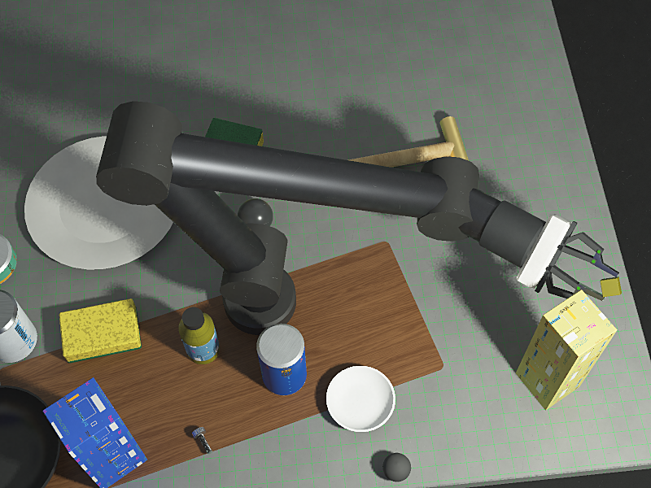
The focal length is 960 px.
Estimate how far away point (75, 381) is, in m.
1.426
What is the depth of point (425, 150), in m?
1.581
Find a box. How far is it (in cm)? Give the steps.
Position in the image: (94, 434)
Edges: (69, 452), (121, 418)
Size in pixels = sqrt((121 - 69)^2 + (452 - 418)^2) = 62 px
Actual size: about 7.3 cm
Depth = focal length * actual size / size in pixels = 960 * 7.3 / 62 = 113.0 cm
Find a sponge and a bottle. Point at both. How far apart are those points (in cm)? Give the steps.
Sponge: pixel (99, 330), depth: about 143.1 cm
Bottle: pixel (198, 336), depth: about 135.7 cm
Offset in the image plane: about 15.8 cm
Depth offset = 143.1 - 135.7 = 7.4 cm
Total distance = sqrt(offset in the image plane^2 + depth offset^2) = sqrt(15.8^2 + 7.4^2) = 17.4 cm
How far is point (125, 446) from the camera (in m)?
1.280
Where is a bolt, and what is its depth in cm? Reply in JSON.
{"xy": [199, 435], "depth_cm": 137.3}
